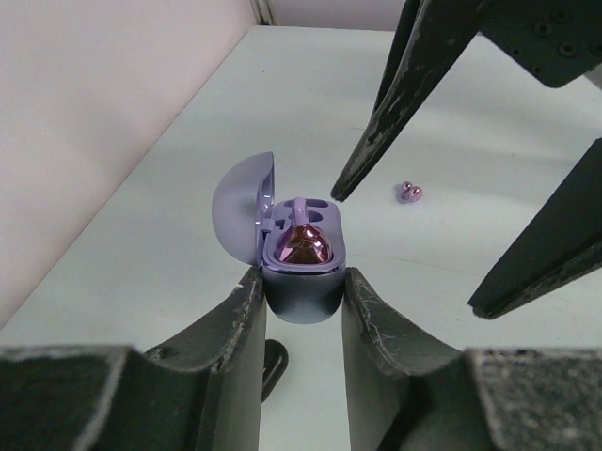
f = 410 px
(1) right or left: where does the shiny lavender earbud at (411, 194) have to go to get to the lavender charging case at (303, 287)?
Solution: Left
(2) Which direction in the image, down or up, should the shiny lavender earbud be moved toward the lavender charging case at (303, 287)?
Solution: Down
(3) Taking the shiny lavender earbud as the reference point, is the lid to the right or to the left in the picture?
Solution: Left
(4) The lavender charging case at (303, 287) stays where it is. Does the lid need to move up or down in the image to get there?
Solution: Down
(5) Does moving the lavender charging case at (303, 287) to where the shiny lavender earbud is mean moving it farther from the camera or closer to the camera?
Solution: Farther
